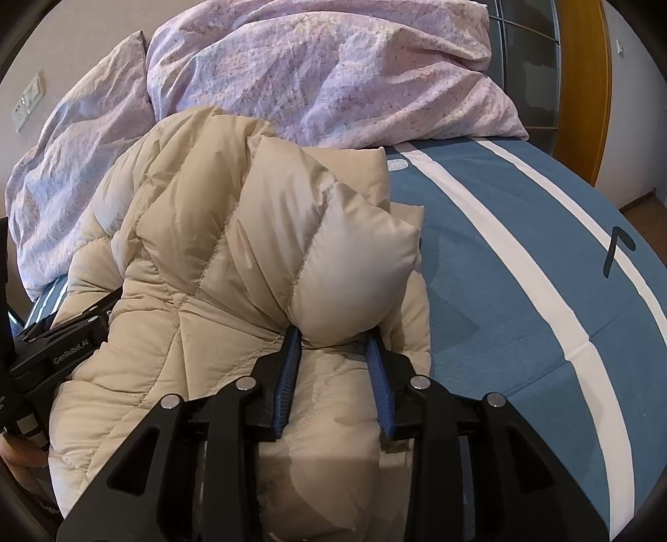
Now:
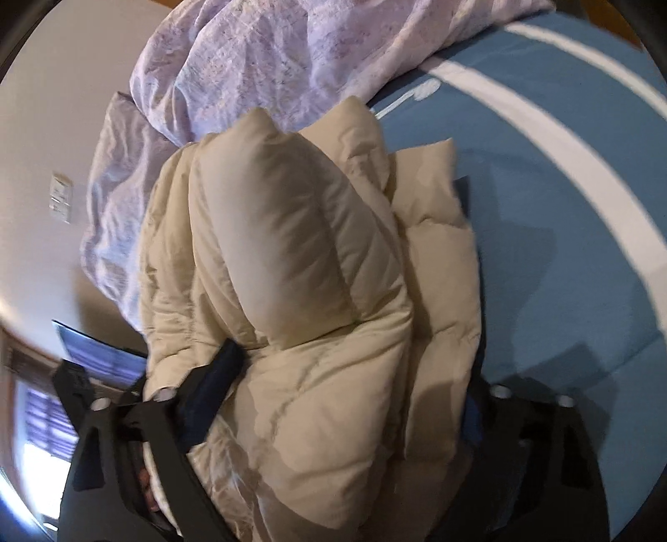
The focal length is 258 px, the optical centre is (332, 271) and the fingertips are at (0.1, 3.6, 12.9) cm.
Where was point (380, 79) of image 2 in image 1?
[361, 142]
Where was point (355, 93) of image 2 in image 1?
[336, 145]
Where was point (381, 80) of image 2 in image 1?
[361, 143]
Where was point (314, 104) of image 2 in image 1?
[295, 138]
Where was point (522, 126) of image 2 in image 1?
[468, 214]
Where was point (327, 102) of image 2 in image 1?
[306, 142]
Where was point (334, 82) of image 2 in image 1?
[322, 128]
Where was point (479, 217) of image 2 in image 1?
[424, 266]
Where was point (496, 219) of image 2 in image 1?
[435, 270]
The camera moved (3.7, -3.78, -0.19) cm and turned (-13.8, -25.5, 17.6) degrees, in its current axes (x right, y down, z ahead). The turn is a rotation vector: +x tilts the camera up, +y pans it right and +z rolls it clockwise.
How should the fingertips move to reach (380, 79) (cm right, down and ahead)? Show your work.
Match in image 1: (361, 142)
Lens distortion: too large to triangulate
Depth by eye ≈ 21.8 cm
Right of the camera ≈ 5.2 cm
Down from the camera ≈ -20.9 cm
Offset = (right, down, depth) − fingertips = (5.2, -20.9, 21.8) − (0.1, 3.6, 12.9) = (5.1, -24.5, 8.9) cm
If I closed now, would that point be between the fingertips? no
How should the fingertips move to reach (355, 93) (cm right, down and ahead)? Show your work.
Match in image 1: (336, 145)
Lens distortion: too large to triangulate
Depth by eye ≈ 23.8 cm
Right of the camera ≈ 2.6 cm
Down from the camera ≈ -20.0 cm
Offset = (right, down, depth) − fingertips = (2.6, -20.0, 23.8) − (0.1, 3.6, 12.9) = (2.5, -23.6, 10.9) cm
If I closed now, would that point be between the fingertips? no
